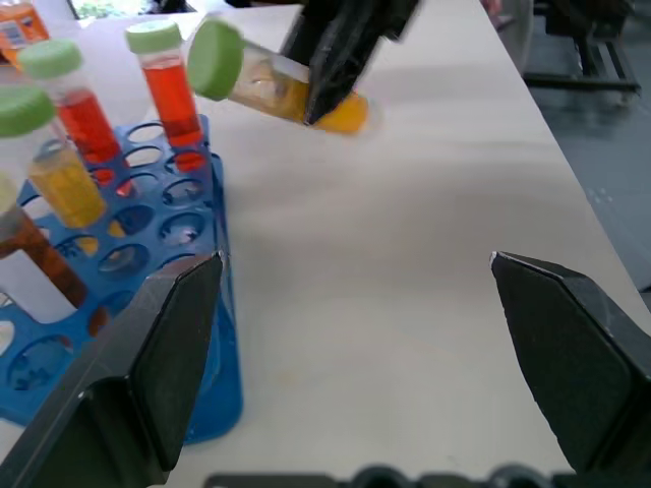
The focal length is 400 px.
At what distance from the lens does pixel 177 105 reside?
11.00 inches

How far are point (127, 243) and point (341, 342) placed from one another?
0.134 metres

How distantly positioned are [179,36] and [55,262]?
0.531ft

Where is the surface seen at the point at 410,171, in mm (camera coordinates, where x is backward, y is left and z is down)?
(-325, -68, -60)

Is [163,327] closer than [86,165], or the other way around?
[163,327]

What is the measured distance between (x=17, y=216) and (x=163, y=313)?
5.51 inches

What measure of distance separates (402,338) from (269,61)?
162 millimetres

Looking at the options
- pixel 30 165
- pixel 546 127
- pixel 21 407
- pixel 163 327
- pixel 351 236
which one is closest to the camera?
pixel 163 327

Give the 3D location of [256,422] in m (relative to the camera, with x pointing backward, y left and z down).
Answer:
(-0.200, 0.034, 0.088)

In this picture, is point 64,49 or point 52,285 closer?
point 52,285

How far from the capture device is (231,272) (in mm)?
270

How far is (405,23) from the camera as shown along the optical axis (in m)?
0.195

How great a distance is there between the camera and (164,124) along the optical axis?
290 mm

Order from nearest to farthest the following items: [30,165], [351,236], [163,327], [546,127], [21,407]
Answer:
[163,327] < [21,407] < [30,165] < [351,236] < [546,127]

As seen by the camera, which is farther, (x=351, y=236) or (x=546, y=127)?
(x=546, y=127)

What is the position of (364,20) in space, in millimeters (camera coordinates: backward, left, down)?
(-186, -18, -105)

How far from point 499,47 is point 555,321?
1.664ft

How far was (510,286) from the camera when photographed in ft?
0.314

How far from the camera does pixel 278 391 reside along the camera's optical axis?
8.22 inches

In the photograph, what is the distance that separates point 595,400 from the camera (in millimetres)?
66

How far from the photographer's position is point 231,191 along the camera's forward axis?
33.1 centimetres

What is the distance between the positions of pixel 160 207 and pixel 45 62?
110 mm

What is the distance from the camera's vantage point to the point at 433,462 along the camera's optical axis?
0.580 ft
